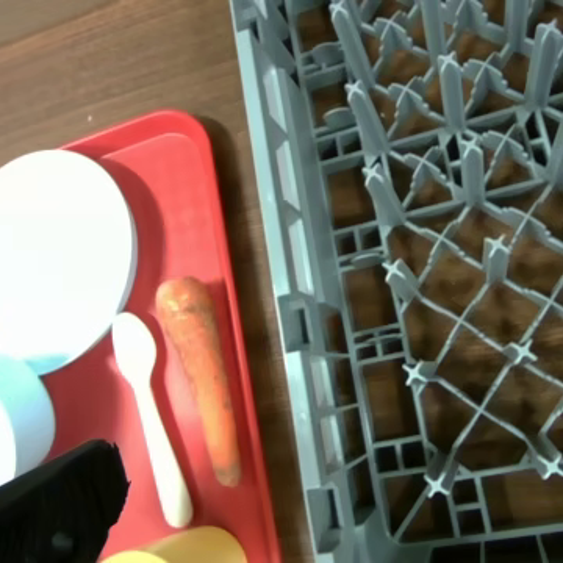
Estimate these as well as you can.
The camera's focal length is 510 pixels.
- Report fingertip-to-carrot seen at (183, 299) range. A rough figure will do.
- 0.28m
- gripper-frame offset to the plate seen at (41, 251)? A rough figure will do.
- left: 0.27m / down: 0.08m / forward: 0.32m
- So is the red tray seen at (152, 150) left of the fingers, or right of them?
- left
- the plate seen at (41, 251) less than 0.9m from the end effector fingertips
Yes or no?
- yes
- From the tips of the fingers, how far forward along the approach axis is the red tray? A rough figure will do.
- 0.35m
